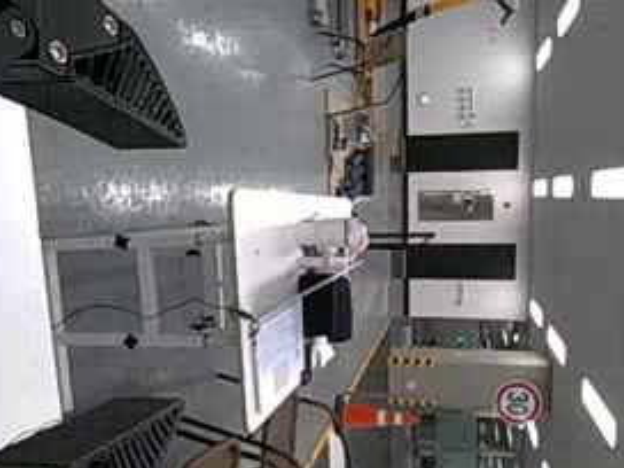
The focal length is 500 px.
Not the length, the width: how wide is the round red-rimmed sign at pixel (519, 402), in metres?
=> 0.48 metres wide.
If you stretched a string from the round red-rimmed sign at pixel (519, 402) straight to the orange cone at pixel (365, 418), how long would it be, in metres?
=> They're about 1.59 metres apart.
